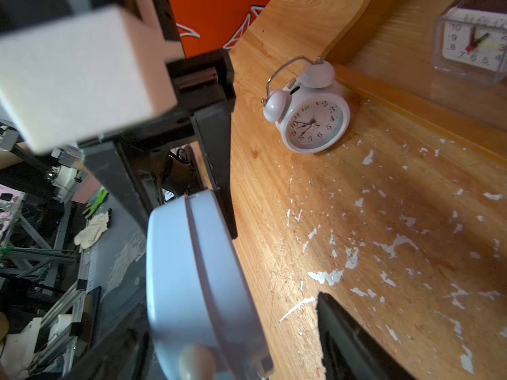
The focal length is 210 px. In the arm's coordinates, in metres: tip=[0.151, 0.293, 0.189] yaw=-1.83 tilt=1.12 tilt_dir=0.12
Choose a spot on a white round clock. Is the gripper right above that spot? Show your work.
White round clock: at (308, 110)
Where the gripper would land: (236, 306)
Gap right in the image ≈ 0.027 m
Gap up in the image ≈ 0.188 m
Image right, in the arm's axes = (cos(yaw), sin(yaw)) = (cos(-1.83), sin(-1.83)) = (-0.256, -0.967)
Image up, in the arm's axes = (-sin(yaw), cos(yaw)) = (0.967, -0.256)
Move = gap right × image right + gap up × image up = 0.027 × (-0.256, -0.967) + 0.188 × (0.967, -0.256) = (0.175, -0.074) m
New position = tip + move = (0.151, 0.293) + (0.175, -0.074) = (0.326, 0.219) m
Distance to move = √(0.175² + (-0.074)²) = 0.190 m
Lined up (within 0.02 m)? 0.190 ≥ 0.02, so no
